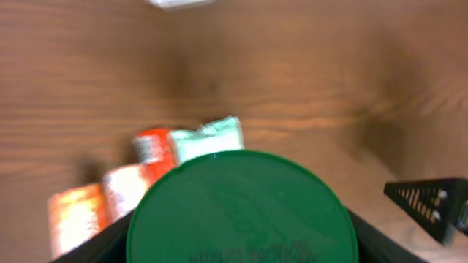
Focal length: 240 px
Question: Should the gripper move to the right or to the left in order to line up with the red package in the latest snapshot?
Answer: Left.

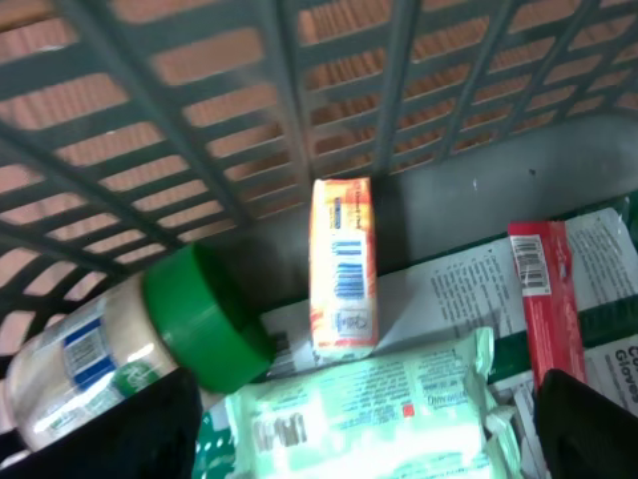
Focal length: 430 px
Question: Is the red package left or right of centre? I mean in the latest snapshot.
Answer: Right.

